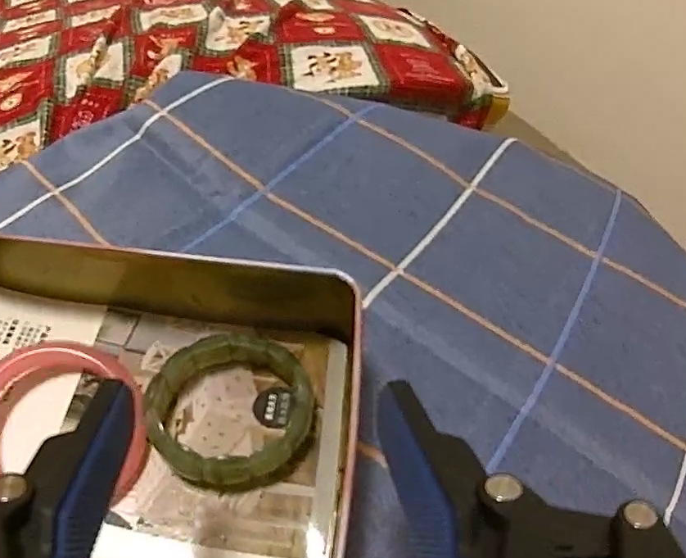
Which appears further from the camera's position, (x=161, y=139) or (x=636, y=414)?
(x=161, y=139)

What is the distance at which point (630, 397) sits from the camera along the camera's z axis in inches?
8.40

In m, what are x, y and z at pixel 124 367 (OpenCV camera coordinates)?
(-0.091, 0.038, 0.195)

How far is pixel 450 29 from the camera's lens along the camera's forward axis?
1.448m

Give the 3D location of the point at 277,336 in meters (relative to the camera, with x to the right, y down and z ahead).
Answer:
(-0.028, 0.025, 0.215)

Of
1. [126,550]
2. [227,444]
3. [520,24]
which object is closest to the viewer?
[126,550]

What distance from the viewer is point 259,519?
0.533ft

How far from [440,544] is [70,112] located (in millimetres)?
384

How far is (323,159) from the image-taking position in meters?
0.300

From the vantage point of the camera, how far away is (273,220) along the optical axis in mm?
270

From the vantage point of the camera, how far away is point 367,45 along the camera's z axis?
18.05 inches

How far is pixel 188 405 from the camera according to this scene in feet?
0.624

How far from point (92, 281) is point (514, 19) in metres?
1.401

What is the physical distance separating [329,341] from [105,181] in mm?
167

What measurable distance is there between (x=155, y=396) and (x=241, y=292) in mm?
54

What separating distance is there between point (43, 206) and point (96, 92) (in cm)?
15.0

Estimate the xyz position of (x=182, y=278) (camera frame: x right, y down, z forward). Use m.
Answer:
(-0.064, 0.000, 0.194)

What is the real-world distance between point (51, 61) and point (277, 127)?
25.6cm

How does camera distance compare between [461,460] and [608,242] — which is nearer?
[461,460]

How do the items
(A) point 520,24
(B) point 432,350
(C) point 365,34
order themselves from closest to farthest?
(B) point 432,350
(C) point 365,34
(A) point 520,24

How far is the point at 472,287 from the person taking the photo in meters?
0.252

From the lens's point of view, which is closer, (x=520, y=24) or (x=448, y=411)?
(x=448, y=411)

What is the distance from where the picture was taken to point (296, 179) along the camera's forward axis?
0.949 feet
